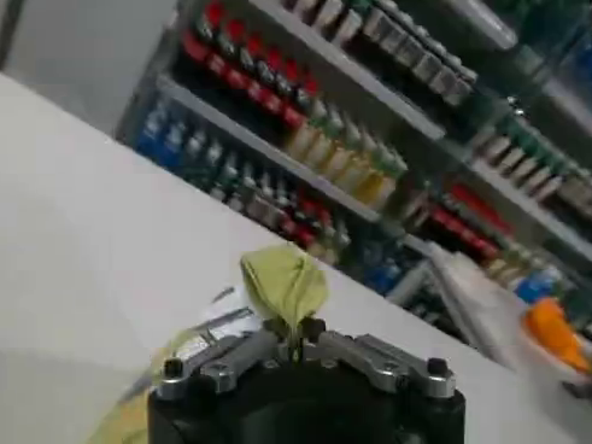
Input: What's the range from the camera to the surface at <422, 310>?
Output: The range from the camera to the surface at <422, 310> is 166.0 cm.
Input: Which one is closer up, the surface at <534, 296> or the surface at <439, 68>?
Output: Looking at the surface at <534, 296> and the surface at <439, 68>, what sits nearer the lens is the surface at <534, 296>.
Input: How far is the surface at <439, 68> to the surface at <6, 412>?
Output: The distance of the surface at <439, 68> from the surface at <6, 412> is about 138.6 cm.
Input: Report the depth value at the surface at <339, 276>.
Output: The distance from the camera to the surface at <339, 276> is 69.6 cm.
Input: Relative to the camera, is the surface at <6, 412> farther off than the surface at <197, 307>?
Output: No
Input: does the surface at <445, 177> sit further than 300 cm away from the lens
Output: No
